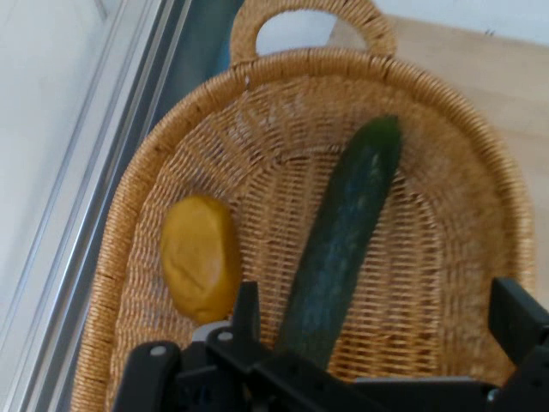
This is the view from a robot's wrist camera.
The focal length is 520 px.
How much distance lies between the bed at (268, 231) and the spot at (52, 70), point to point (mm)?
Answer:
No bed visible
At which pixel can you see a long dark green cucumber, and how far away, in mm?
Answer:
(343, 233), 335 mm
Can you see the basket? (yes/no)
Answer:
Yes
Give the depth of the yellow-orange fruit relative to the camera. Give it in mm.
Answer:
Approx. 347 mm
